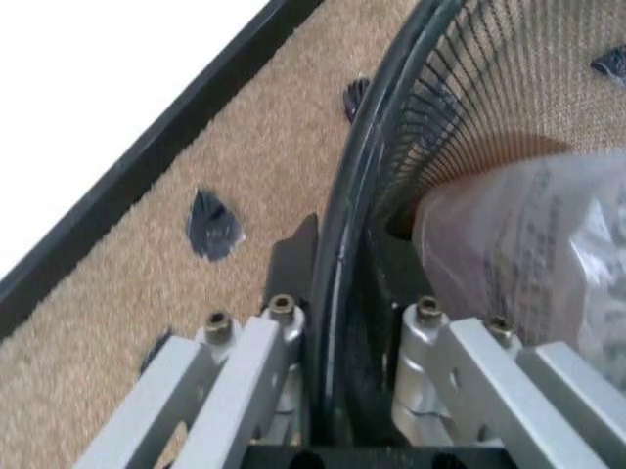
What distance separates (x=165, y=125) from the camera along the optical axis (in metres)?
0.286

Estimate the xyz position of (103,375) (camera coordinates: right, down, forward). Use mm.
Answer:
(-205, 103, 311)

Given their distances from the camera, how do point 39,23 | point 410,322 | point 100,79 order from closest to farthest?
point 410,322 < point 39,23 < point 100,79

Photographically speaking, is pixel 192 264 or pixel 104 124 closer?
pixel 104 124

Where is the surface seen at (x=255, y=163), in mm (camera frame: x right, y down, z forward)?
(-59, -59, 342)

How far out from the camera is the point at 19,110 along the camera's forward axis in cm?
19.0

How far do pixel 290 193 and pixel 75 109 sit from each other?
0.190 m

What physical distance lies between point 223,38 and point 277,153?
10.1 centimetres

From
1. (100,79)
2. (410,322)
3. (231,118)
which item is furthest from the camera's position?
(231,118)

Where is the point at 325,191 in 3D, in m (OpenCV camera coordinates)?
(0.016, -0.037, 0.346)

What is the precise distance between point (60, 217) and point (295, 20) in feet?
0.857

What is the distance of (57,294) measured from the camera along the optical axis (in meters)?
0.318

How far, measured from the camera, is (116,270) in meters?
0.325

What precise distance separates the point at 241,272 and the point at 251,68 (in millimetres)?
159

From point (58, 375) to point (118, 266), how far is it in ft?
0.315

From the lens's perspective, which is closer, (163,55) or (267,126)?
(163,55)

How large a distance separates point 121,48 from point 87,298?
202 millimetres

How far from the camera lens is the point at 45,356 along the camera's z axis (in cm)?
31.1

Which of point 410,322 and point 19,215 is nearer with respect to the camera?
point 410,322

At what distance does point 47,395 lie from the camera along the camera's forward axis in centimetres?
30.7

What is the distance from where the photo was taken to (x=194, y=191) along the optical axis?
33.7 cm

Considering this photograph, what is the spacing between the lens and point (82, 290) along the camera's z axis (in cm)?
32.0

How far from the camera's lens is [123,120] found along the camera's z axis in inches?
9.87
